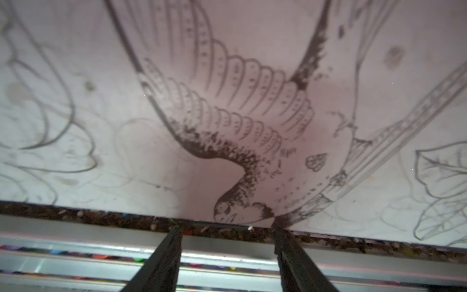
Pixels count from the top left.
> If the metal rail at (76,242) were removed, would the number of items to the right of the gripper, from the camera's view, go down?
no
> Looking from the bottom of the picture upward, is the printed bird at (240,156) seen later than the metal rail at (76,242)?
yes
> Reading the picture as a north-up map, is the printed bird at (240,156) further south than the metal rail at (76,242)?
no
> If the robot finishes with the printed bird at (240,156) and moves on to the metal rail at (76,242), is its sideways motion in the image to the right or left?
left
